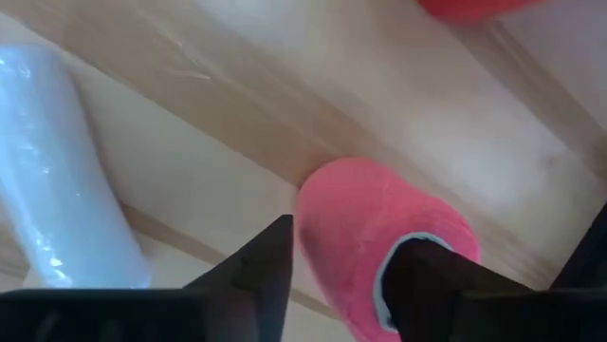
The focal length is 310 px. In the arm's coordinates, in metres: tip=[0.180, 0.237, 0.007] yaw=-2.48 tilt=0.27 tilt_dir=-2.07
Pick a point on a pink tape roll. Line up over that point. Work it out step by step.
Pink tape roll: at (379, 218)
Where the gripper would land: (335, 225)
Offset right in the image ≈ 0.003 m
Offset up in the image ≈ 0.013 m
Image right, in the arm's axes = (cos(yaw), sin(yaw)) = (cos(-2.48), sin(-2.48)) = (-0.789, -0.614)
Image up, in the arm's axes = (-sin(yaw), cos(yaw)) = (0.614, -0.789)
Move = offset right × image right + offset up × image up = 0.003 × (-0.789, -0.614) + 0.013 × (0.614, -0.789) = (0.006, -0.012) m
Goal = tip + move = (0.180, 0.237) + (0.006, -0.012) = (0.186, 0.225) m
Length of the move = √(0.006² + (-0.012)²) = 0.013 m
Already lined up (within 0.02 m)? 0.013 < 0.02, so yes
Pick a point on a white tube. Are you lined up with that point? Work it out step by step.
White tube: at (66, 180)
Where the gripper would land: (335, 225)
Offset right in the image ≈ -0.080 m
Offset up in the image ≈ 0.021 m
Image right, in the arm's axes = (cos(yaw), sin(yaw)) = (cos(-2.48), sin(-2.48)) = (-0.789, -0.614)
Image up, in the arm's axes = (-sin(yaw), cos(yaw)) = (0.614, -0.789)
Move = offset right × image right + offset up × image up = -0.080 × (-0.789, -0.614) + 0.021 × (0.614, -0.789) = (0.076, 0.033) m
Goal = tip + move = (0.180, 0.237) + (0.076, 0.033) = (0.256, 0.270) m
Length of the move = √(0.076² + 0.033²) = 0.083 m
Lined up (within 0.02 m)? 0.083 ≥ 0.02, so no
